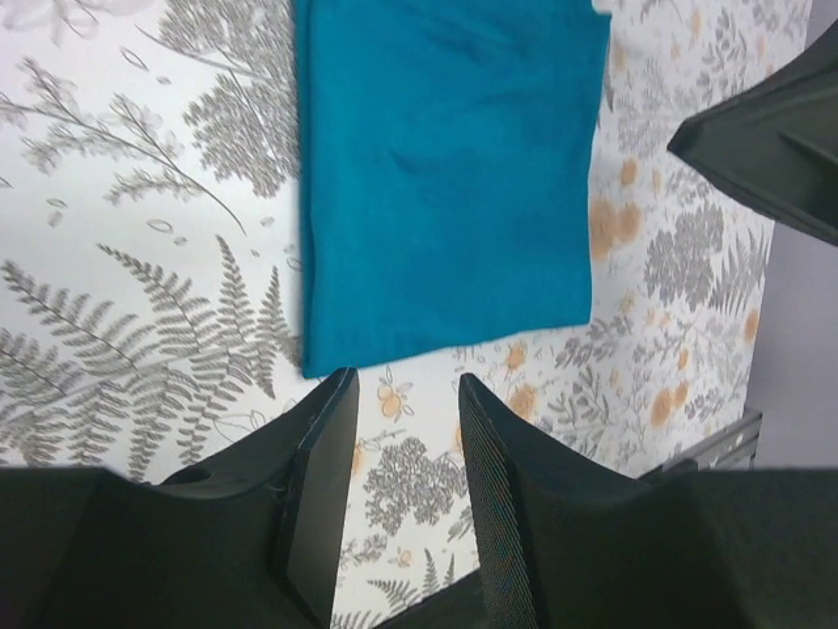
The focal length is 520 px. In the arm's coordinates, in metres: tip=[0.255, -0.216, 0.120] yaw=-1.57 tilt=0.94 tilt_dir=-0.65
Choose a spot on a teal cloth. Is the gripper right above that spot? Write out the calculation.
Teal cloth: pixel (449, 110)
Spot straight below the gripper: (255, 326)
Error right in the picture: about 0.103 m
Error up in the picture: about 0.104 m
Picture right, in the arm's axes = (cos(yaw), sin(yaw)) = (cos(-1.57), sin(-1.57)) = (0.001, -1.000)
Picture up, in the arm's axes = (-sin(yaw), cos(yaw)) = (1.000, 0.001)
Move = error right * picture right + error up * picture up = 0.103 * (0.001, -1.000) + 0.104 * (1.000, 0.001) = (0.104, -0.103) m
Goal = tip + move = (0.255, -0.216) + (0.104, -0.103) = (0.359, -0.319) m
Length of the move = sqrt(0.104^2 + (-0.103)^2) = 0.146 m
Lined up (within 0.02 m)? 0.146 >= 0.02, so no
